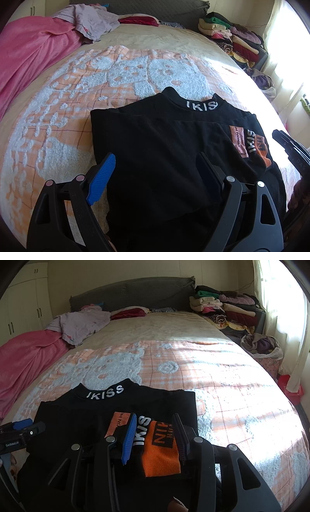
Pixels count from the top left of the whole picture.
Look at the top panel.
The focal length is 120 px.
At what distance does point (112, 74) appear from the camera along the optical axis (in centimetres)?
27.4

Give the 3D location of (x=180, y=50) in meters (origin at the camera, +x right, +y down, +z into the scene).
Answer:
(0.125, -0.353, 0.493)

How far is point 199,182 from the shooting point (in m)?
0.131

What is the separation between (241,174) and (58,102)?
380mm

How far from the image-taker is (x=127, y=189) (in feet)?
0.378

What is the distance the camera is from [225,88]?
341mm

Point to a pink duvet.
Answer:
[29,58]

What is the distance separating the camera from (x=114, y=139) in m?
0.144

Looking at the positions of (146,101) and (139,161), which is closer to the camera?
(139,161)

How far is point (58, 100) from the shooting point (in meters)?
0.196

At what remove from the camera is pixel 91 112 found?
16.3cm

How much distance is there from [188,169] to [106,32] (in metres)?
0.849

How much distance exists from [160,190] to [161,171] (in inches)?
0.91

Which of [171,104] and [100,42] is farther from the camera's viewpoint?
[100,42]

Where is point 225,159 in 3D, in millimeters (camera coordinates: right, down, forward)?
(113, 58, 161)

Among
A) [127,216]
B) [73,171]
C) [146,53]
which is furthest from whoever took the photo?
[146,53]

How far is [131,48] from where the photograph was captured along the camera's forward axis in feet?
1.369

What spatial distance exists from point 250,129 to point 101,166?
309 millimetres
